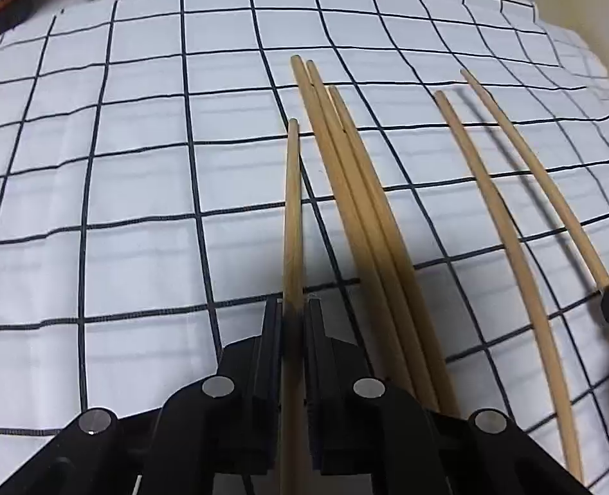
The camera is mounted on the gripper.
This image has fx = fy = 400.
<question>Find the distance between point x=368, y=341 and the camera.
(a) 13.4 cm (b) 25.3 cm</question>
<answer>(a) 13.4 cm</answer>
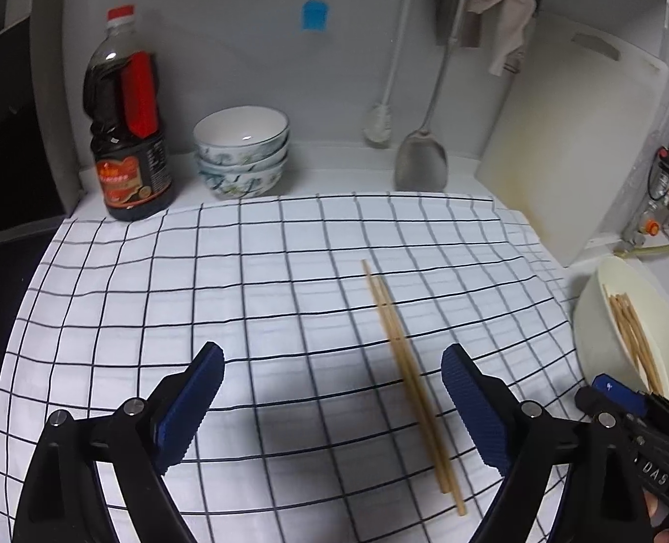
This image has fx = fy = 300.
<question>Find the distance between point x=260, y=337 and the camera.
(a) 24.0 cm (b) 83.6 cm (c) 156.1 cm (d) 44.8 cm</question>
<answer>(a) 24.0 cm</answer>
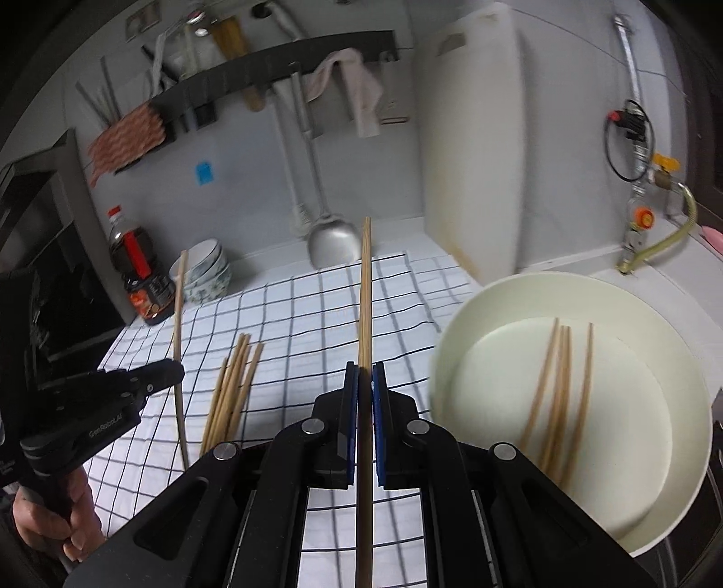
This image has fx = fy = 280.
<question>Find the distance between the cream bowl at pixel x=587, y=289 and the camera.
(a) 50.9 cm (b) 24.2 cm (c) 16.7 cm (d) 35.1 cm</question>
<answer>(b) 24.2 cm</answer>
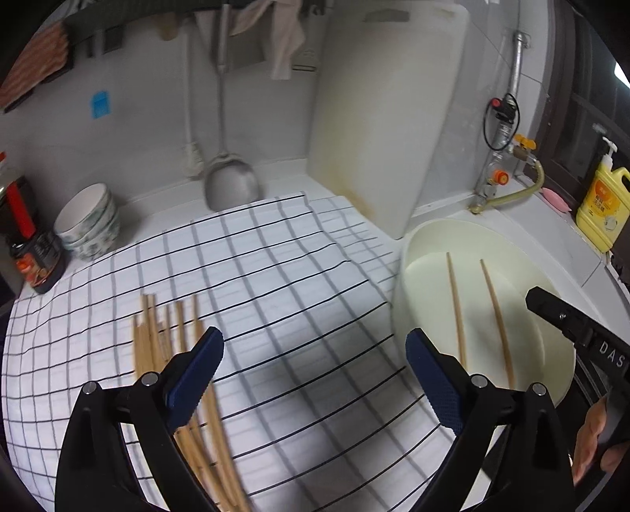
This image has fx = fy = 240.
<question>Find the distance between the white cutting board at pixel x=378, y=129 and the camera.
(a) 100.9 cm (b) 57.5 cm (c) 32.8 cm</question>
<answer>(c) 32.8 cm</answer>
